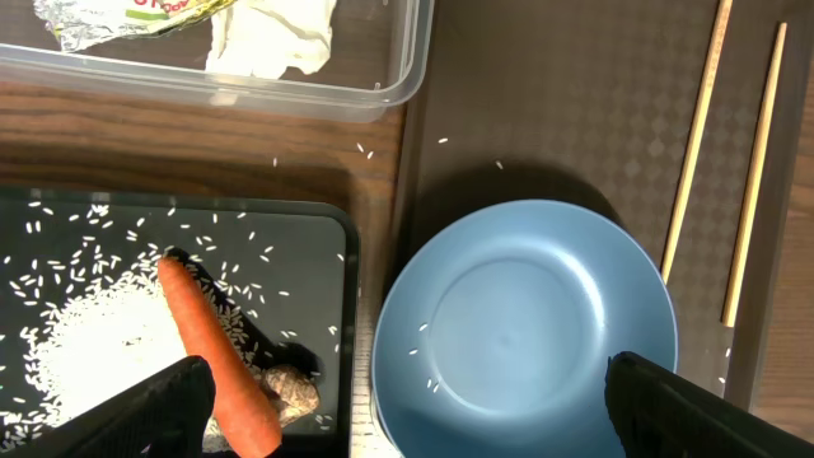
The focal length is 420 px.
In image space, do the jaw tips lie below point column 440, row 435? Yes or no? No.
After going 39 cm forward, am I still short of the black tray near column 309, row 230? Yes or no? No
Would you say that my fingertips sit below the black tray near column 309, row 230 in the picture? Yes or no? Yes.
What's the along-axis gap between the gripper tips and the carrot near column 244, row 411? I'd say 10 cm.
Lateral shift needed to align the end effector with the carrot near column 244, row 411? Maybe 10 cm left.
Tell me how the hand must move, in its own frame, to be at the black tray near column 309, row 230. The gripper should go 7 cm left, 5 cm down and 19 cm forward.
